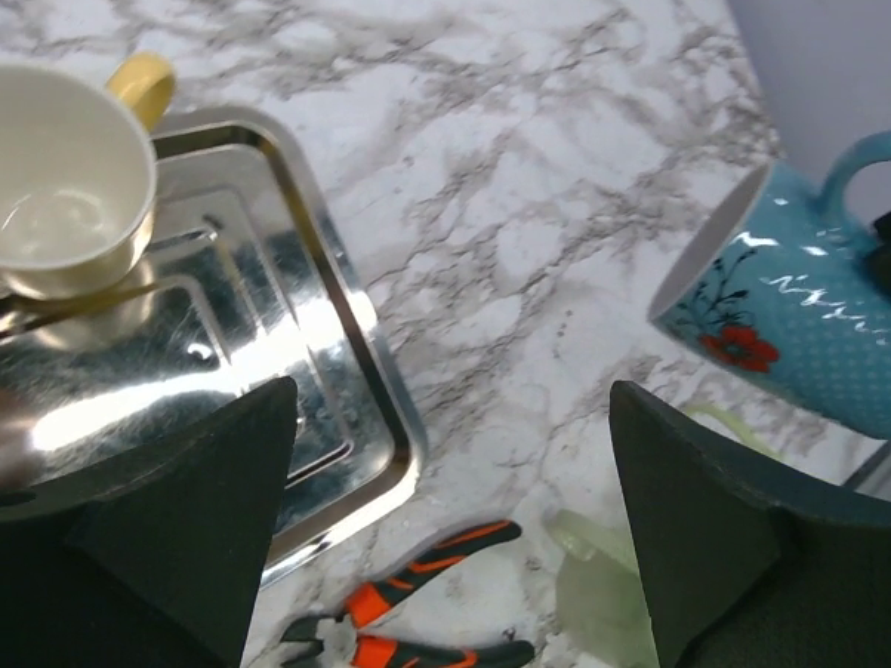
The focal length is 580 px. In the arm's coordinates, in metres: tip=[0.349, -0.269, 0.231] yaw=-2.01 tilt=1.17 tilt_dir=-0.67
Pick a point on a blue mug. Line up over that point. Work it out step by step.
Blue mug: at (771, 296)
Going straight down, the gripper lands at: (283, 429)
Gap right in the image ≈ 0.118 m
Gap up in the image ≈ 0.038 m
Image right, in the arm's axes = (cos(yaw), sin(yaw)) = (cos(-2.01), sin(-2.01)) = (-0.425, -0.905)
Image up, in the arm's axes = (-sin(yaw), cos(yaw)) = (0.905, -0.425)
Move = gap right × image right + gap up × image up = 0.118 × (-0.425, -0.905) + 0.038 × (0.905, -0.425) = (-0.016, -0.123) m
Goal = tip + move = (0.349, -0.269) + (-0.016, -0.123) = (0.333, -0.392) m
Distance to move = √((-0.016)² + (-0.123)²) = 0.124 m
Lined up already (within 0.02 m)? 0.124 ≥ 0.02, so no
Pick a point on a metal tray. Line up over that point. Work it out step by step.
Metal tray: at (241, 296)
Going straight down, the gripper lands at: (283, 429)
Gap right in the image ≈ -0.029 m
Gap up in the image ≈ 0.075 m
Image right, in the arm's axes = (cos(yaw), sin(yaw)) = (cos(-2.01), sin(-2.01)) = (-0.425, -0.905)
Image up, in the arm's axes = (-sin(yaw), cos(yaw)) = (0.905, -0.425)
Move = gap right × image right + gap up × image up = -0.029 × (-0.425, -0.905) + 0.075 × (0.905, -0.425) = (0.080, -0.006) m
Goal = tip + move = (0.349, -0.269) + (0.080, -0.006) = (0.429, -0.275) m
Distance to move = √(0.080² + (-0.006)²) = 0.080 m
Lined up already (within 0.02 m)? 0.080 ≥ 0.02, so no
